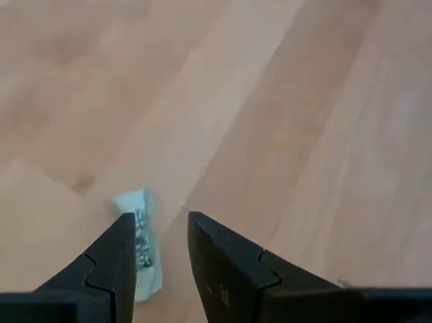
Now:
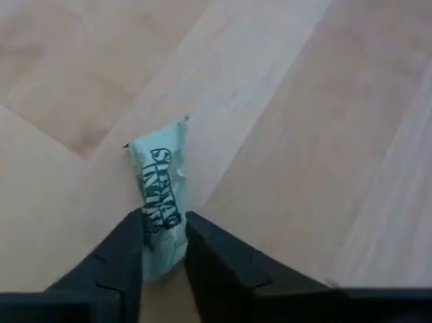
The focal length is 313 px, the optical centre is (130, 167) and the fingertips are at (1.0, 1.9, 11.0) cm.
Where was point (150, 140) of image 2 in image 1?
[126, 201]
